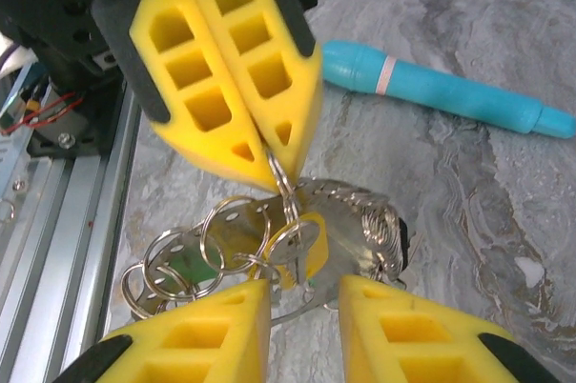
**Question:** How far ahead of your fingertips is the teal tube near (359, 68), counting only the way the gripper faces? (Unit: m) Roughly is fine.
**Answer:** 0.28 m

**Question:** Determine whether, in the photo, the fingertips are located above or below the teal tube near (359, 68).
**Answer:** below

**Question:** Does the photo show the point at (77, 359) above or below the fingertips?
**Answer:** below

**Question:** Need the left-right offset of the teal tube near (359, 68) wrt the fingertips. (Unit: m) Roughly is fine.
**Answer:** right: 0.05 m

